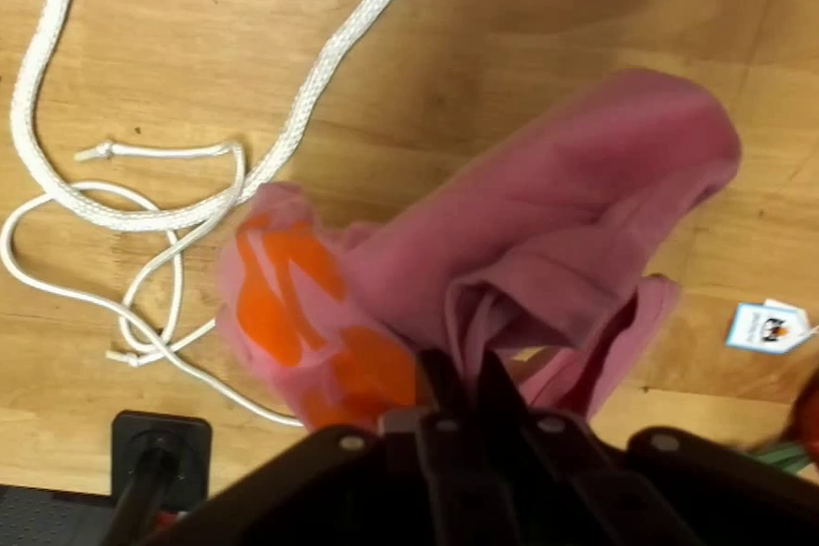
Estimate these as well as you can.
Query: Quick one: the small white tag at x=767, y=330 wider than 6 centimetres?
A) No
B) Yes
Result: A)
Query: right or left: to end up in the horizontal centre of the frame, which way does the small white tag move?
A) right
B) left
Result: B)
